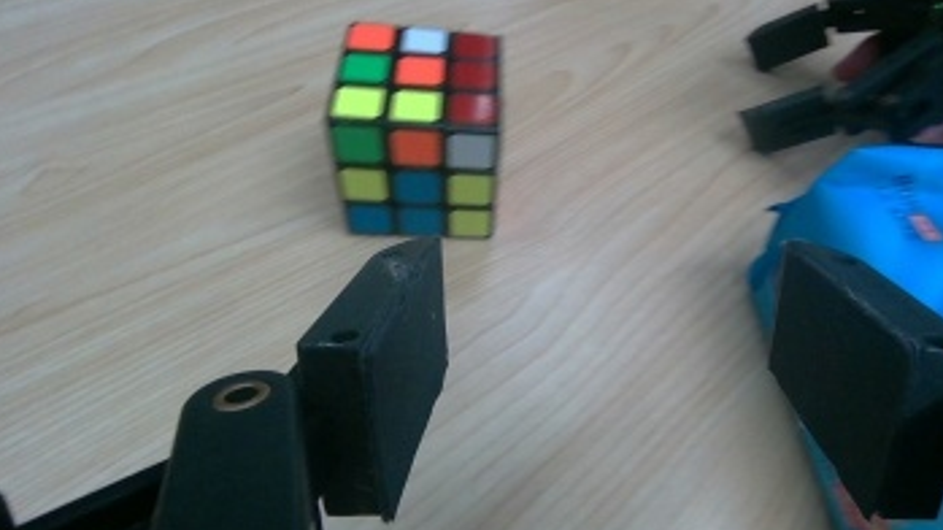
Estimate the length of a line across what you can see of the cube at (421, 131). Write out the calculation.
Real span ≈ 5.4 cm
Edge pixels: (327, 126), (497, 135)
Span in the image = √((497 − 327)² + (135 − 126)²) = 170 px
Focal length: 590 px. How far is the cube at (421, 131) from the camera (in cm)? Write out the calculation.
Distance from the camera = focal length × real span ÷ span in the image = 590 × 5.4 ÷ 170 = 18.7 cm
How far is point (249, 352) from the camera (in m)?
0.192
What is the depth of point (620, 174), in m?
0.267
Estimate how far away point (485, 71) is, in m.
0.206
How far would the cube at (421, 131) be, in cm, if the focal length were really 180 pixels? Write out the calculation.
Distance from the camera = focal length × real span ÷ span in the image = 180 × 5.4 ÷ 170 = 5.7 cm
